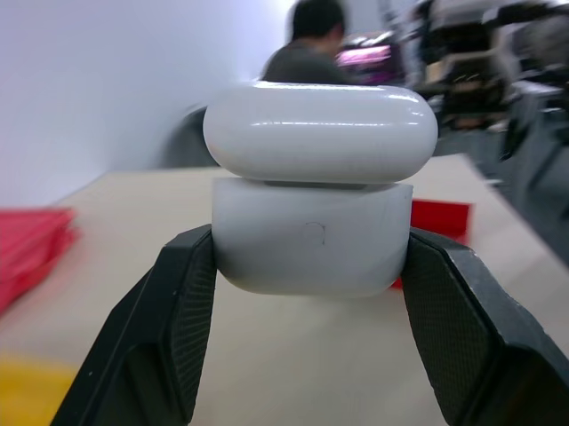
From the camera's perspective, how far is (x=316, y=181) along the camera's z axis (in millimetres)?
82

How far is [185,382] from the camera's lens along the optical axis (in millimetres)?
66

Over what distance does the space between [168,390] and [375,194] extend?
2.33 inches

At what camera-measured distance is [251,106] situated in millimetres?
79

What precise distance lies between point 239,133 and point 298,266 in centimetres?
3.4

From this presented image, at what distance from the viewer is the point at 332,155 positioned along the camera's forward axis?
77 millimetres

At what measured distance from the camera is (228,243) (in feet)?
0.29

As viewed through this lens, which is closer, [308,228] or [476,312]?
[476,312]

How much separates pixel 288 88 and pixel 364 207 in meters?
0.03

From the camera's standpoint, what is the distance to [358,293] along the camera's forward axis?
8.8cm

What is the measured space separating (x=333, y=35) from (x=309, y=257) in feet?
3.58

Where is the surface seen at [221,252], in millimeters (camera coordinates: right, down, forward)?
(-15, 9, 89)

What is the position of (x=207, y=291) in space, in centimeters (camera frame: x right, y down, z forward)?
(-1.8, 1.8, 8.4)

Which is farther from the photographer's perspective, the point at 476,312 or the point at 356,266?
the point at 356,266

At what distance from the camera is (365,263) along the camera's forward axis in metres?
0.09

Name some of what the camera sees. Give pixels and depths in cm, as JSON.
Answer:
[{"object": "white case", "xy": [316, 190], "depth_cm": 8.3}]

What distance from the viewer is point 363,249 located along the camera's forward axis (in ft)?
0.28
